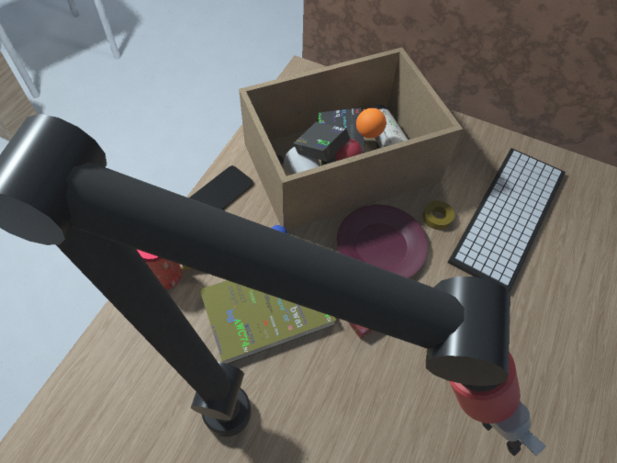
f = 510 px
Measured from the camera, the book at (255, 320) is 95.0 centimetres away.
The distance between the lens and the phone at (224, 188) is 112.7 centimetres.
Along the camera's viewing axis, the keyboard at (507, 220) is 110.0 centimetres out.
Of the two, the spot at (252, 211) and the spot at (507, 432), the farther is the spot at (252, 211).
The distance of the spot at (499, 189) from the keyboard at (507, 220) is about 7.8 centimetres.
